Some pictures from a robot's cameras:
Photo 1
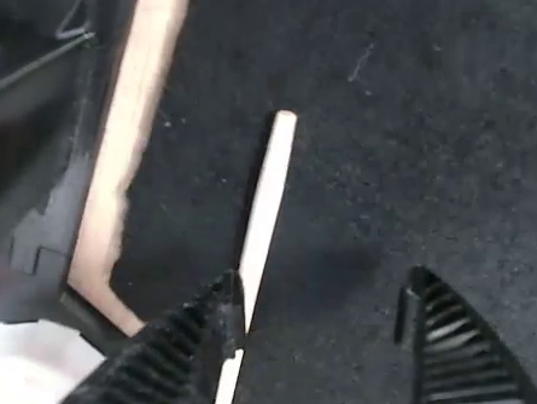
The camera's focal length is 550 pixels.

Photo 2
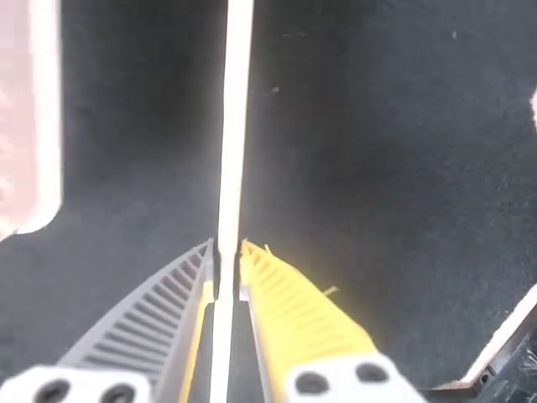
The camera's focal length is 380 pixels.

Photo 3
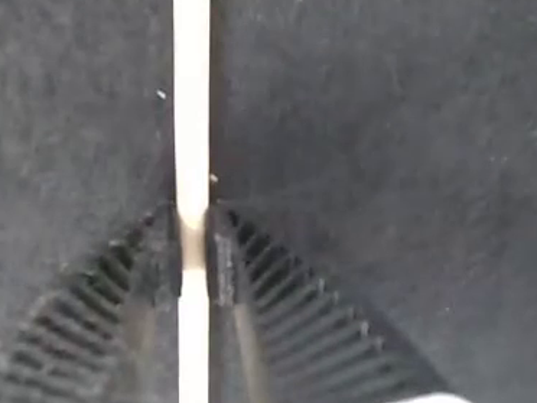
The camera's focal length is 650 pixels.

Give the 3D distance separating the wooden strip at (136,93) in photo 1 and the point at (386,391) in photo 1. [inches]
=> 4.1 inches
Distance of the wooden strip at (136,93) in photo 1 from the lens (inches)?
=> 4.5 inches
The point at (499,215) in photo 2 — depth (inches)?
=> 6.3 inches
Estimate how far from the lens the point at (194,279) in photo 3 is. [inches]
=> 4.9 inches
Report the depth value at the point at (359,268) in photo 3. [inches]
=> 5.2 inches
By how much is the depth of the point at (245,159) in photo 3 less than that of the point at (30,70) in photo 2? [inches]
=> 1.2 inches
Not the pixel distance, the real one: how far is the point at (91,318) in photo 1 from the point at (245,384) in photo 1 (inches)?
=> 1.8 inches
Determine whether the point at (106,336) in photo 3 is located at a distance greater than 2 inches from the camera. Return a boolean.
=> True
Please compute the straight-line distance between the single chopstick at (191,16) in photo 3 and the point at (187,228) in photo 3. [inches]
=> 1.5 inches
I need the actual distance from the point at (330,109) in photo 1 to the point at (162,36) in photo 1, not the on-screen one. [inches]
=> 1.4 inches
